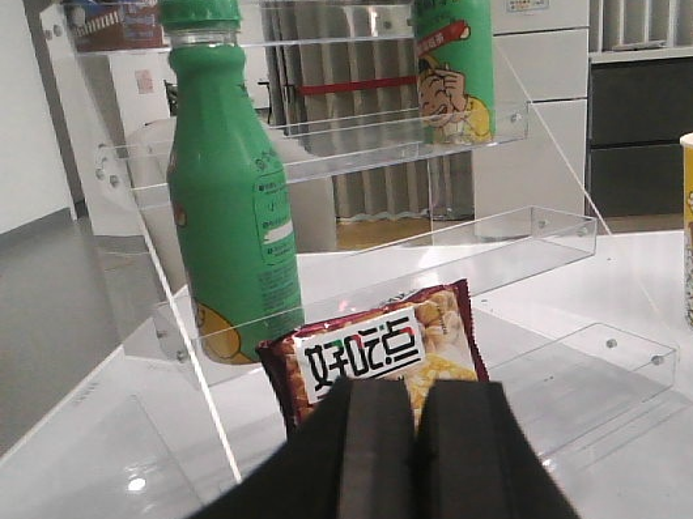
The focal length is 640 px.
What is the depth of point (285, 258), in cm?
38.3
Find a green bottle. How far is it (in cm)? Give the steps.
Location: (228, 203)
Edge pixels: (168, 184), (283, 168)
Apparent size = sqrt((283 - 168)^2 + (184 - 168)^2) = 116 px
Real size ≈ 6.4 cm
Distance from the camera = focal length * real size / apparent size = 640 * 6.4 / 116 = 35.3 cm
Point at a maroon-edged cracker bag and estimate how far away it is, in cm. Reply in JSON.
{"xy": [373, 349], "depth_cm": 37.4}
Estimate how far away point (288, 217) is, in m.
0.385
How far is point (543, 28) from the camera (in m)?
3.120
